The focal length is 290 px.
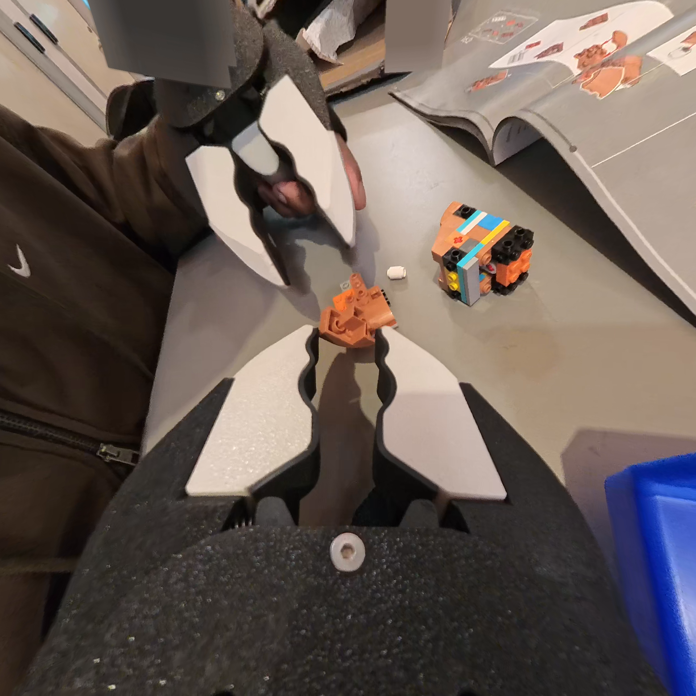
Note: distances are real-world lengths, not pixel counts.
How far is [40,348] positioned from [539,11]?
0.48m

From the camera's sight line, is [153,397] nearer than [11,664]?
No

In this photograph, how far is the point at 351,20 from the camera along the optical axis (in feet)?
1.23

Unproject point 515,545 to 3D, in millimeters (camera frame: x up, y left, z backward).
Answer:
(-37, -32, -55)

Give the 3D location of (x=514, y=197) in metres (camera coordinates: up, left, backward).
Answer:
(0.097, -0.107, -0.188)

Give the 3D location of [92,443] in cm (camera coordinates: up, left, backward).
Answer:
(-6.5, 17.4, -19.9)

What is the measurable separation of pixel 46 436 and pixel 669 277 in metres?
0.34

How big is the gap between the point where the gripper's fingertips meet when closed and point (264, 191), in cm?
14.5

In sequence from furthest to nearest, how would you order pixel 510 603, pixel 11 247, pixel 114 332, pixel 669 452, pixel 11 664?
1. pixel 114 332
2. pixel 11 247
3. pixel 11 664
4. pixel 669 452
5. pixel 510 603

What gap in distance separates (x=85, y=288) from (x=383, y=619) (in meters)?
0.30

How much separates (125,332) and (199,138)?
0.17 meters

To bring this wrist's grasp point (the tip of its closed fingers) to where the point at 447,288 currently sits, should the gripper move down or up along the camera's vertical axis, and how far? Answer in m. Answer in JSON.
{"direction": "up", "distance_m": 0.027}

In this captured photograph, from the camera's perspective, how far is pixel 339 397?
6.96 inches

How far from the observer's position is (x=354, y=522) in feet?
0.47

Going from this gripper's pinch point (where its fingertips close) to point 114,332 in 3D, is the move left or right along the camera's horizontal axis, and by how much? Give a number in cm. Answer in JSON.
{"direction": "left", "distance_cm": 19.2}

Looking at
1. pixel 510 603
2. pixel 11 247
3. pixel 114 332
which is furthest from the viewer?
pixel 114 332

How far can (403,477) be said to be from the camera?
0.07 m

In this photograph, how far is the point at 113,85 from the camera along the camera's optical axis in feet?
8.43

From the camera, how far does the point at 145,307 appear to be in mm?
278

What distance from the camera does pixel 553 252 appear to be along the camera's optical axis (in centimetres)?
16.1

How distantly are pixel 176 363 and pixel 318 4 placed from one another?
0.55 metres

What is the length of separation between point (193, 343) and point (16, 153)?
0.18 m

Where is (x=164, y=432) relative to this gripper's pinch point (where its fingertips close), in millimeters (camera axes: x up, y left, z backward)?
(-73, 141, -80)

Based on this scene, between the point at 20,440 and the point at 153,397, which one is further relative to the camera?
the point at 153,397

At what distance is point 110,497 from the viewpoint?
0.660 feet

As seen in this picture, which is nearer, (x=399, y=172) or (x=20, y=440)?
(x=20, y=440)

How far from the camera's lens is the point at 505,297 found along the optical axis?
0.16m
